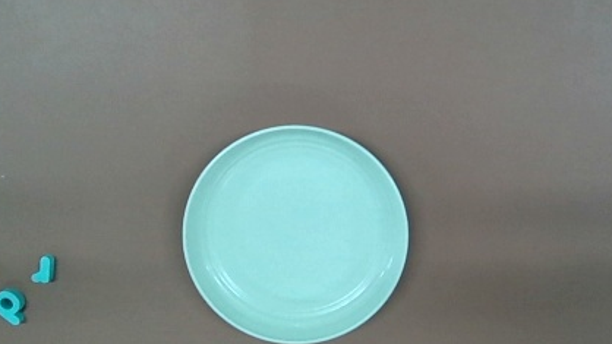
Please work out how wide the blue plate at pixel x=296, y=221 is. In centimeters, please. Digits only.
19.8
